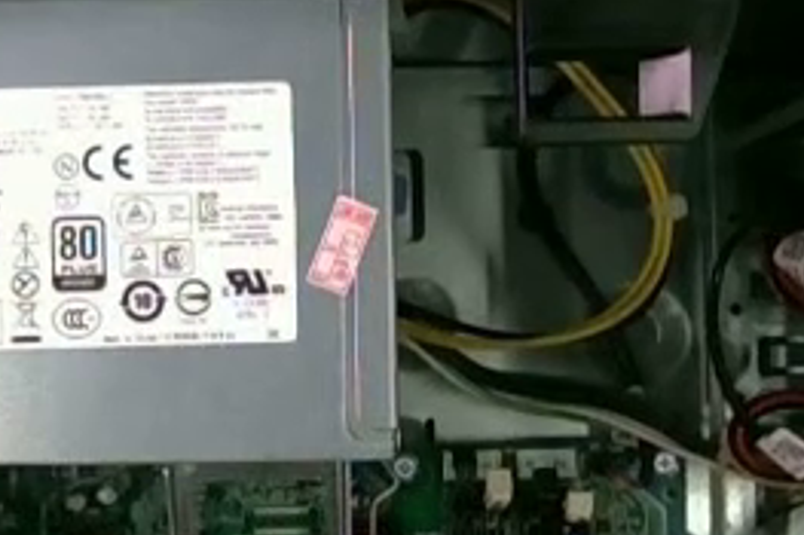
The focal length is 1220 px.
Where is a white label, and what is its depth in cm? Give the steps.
Pixel: (22, 215)
Opposite edges: (58, 91), (64, 347)
Size in pixels = sqrt((64 - 58)^2 + (347 - 91)^2) = 256 px
Actual size: about 4.2 cm
Depth = focal length * actual size / size in pixels = 1220 * 4.2 / 256 = 20.0 cm
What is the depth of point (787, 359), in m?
0.342
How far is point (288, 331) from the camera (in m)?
0.197
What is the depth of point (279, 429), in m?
0.196
